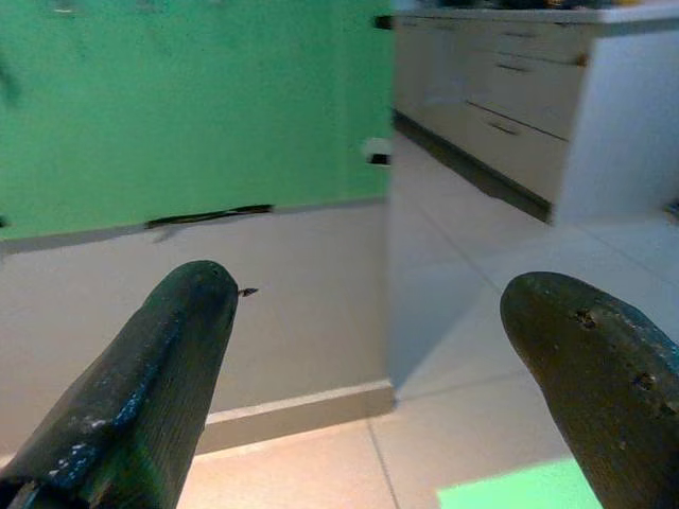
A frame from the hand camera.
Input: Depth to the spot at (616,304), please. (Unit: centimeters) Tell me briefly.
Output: Estimated at 7.5 cm.
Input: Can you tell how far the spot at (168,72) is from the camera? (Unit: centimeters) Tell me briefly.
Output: It's 54.9 cm away.
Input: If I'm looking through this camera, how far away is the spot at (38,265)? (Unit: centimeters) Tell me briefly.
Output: It's about 64.2 cm away.
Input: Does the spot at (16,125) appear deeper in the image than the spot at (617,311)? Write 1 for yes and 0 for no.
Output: 1
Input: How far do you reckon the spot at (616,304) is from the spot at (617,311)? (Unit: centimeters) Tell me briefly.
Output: roughly 0.2 cm
